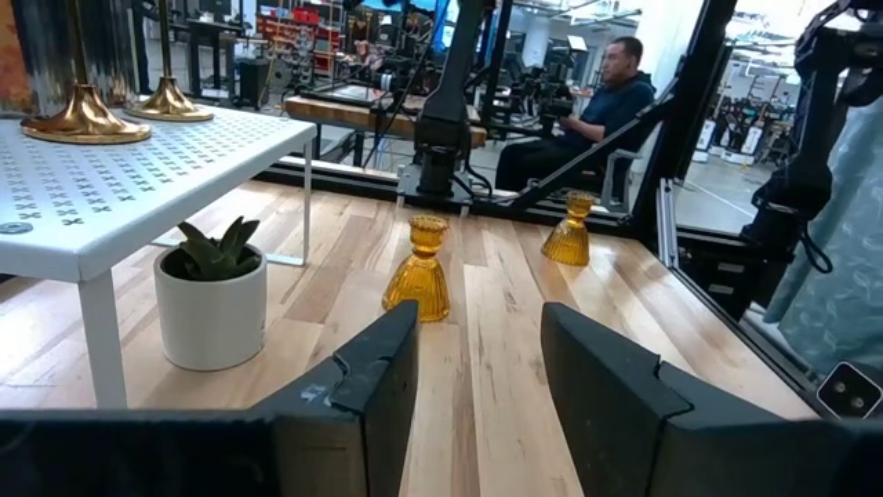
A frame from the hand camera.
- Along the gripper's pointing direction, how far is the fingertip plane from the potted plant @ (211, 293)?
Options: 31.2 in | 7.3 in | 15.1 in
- 7.3 in
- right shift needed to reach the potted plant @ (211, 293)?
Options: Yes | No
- No
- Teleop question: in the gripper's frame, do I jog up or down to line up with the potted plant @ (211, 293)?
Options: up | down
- down
